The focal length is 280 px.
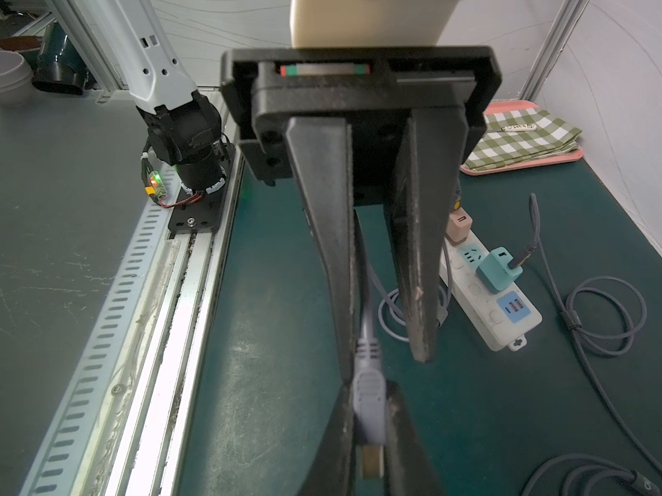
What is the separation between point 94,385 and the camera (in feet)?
1.132

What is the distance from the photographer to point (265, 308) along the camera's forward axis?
0.393 m

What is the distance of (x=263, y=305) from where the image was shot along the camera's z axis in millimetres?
396

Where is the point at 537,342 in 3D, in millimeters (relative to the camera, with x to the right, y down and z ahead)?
(289, 124, 359)

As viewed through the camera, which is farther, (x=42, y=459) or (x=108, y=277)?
(x=108, y=277)

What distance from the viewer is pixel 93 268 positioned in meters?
0.428

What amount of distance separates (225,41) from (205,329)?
22.67 inches

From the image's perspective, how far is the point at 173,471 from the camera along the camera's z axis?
29.6 centimetres

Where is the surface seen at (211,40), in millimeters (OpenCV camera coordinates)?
(-252, -417, 628)

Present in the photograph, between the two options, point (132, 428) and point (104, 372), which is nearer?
point (132, 428)

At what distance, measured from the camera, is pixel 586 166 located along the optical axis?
0.583 metres

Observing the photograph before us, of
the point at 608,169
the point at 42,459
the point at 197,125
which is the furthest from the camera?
the point at 608,169

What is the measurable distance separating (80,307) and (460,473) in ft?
1.603

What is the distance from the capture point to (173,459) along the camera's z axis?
30.1 cm

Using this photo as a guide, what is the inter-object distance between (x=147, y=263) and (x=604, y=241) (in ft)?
2.511

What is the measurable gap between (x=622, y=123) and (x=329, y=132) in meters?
0.771

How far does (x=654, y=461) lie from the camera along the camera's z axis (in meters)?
0.278

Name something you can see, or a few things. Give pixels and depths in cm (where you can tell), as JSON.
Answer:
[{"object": "white power strip", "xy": [513, 327], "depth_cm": 34.0}, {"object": "teal charger", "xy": [495, 271], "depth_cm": 34.8}, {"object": "pink charger", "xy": [459, 225]}]
